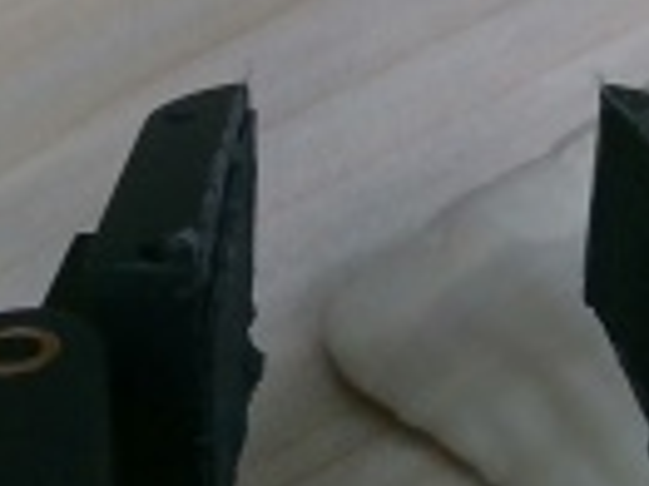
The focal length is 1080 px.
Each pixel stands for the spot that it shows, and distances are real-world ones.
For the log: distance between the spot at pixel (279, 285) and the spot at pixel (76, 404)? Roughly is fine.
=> 7 centimeters
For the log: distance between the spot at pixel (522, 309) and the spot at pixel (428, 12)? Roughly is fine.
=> 4 centimeters
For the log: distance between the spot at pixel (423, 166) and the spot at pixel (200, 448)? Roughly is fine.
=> 7 centimeters
